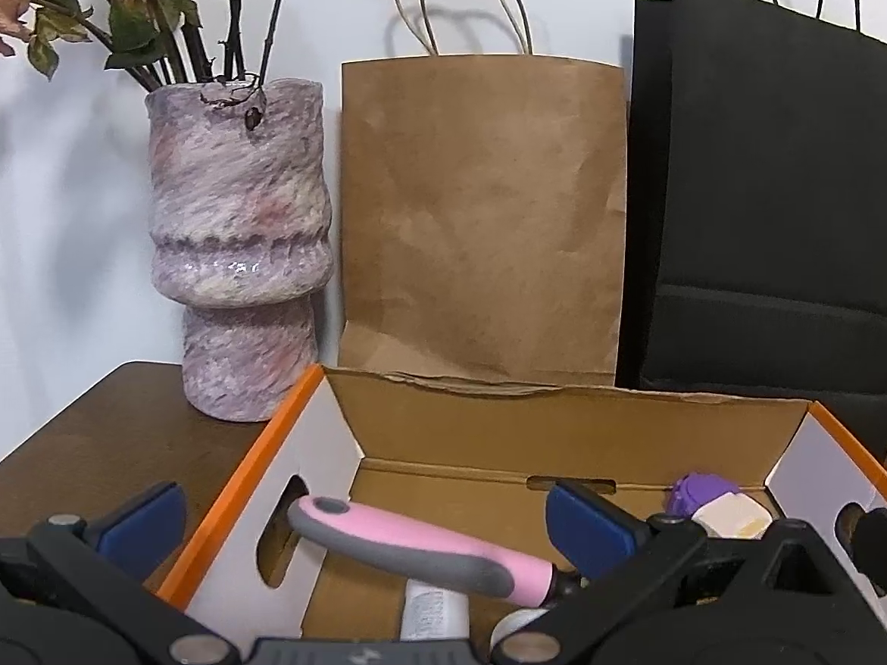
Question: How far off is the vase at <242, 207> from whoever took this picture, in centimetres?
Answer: It's roughly 33.6 cm from the lens.

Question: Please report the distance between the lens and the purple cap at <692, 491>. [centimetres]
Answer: 28.8 cm or so.

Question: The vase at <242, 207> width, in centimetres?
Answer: About 12.2 cm across.

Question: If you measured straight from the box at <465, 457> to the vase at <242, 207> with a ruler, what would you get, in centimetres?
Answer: 20.6 cm

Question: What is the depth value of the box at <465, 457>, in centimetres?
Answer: The depth is 34.0 cm.

